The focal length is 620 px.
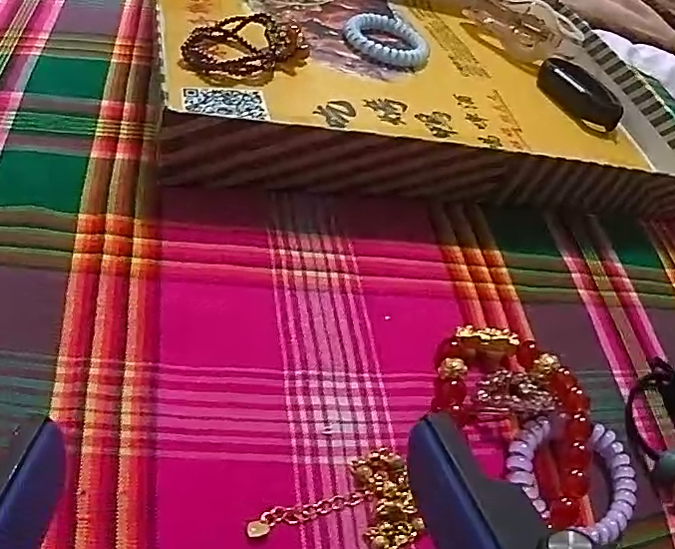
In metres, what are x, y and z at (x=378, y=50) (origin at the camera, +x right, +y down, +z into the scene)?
(0.026, -0.127, 0.333)

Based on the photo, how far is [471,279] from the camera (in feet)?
0.801

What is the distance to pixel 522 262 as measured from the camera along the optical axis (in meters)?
0.262

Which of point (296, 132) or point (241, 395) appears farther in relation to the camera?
point (296, 132)

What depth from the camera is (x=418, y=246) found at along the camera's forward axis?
24.9 centimetres

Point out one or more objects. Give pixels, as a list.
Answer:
- gold chain (373, 502)

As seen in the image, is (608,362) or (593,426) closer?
(593,426)

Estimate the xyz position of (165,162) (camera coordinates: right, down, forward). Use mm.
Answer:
(-63, -42, 218)

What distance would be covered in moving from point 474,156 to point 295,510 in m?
0.160

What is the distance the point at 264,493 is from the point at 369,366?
5.8 cm

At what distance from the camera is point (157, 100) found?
0.768 feet

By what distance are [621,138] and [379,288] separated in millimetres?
259

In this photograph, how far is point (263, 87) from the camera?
288 mm

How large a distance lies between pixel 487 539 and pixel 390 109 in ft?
0.829

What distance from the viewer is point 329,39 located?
1.120ft

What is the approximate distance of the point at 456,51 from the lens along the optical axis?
38.3 cm

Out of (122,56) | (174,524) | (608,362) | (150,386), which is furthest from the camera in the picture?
(122,56)

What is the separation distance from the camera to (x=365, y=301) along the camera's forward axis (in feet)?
0.720
